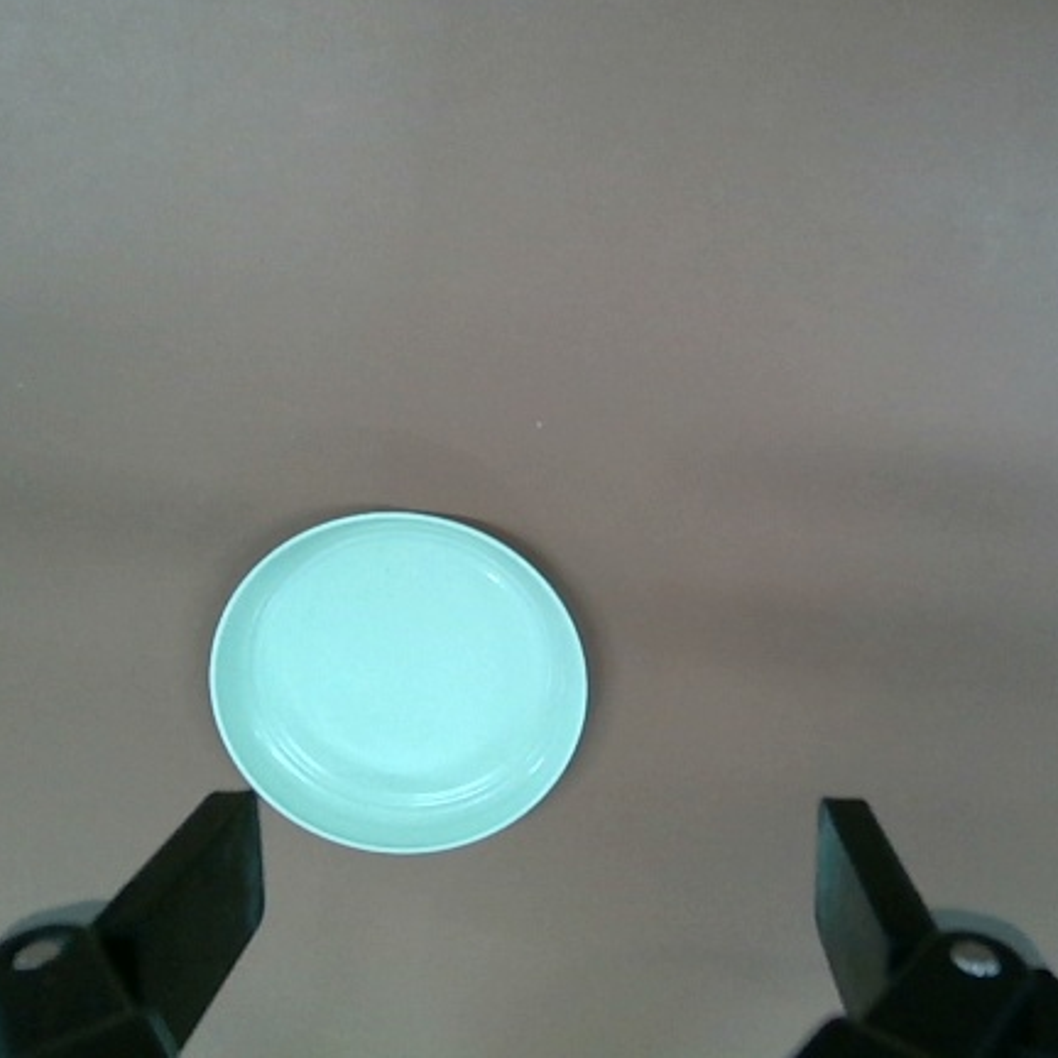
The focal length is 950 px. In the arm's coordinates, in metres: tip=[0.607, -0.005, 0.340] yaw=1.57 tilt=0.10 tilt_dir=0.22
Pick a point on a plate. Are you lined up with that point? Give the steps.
Plate: pixel (400, 684)
Going straight down, the gripper lands at: (568, 448)
Gap right in the image ≈ -0.096 m
Gap up in the image ≈ -0.132 m
Image right, in the arm's axes = (cos(yaw), sin(yaw)) = (cos(1.57), sin(1.57)) = (0.001, 1.000)
Image up, in the arm's axes = (-sin(yaw), cos(yaw)) = (-1.000, 0.001)
Move = gap right · image right + gap up · image up = -0.096 · (0.001, 1.000) + (-0.132) · (-1.000, 0.001) = (0.132, -0.096) m
New position = tip + move = (0.607, -0.005) + (0.132, -0.096) = (0.739, -0.101) m
Distance to move = √(0.132² + (-0.096)²) = 0.163 m
Lined up (within 0.02 m)? 0.163 ≥ 0.02, so no
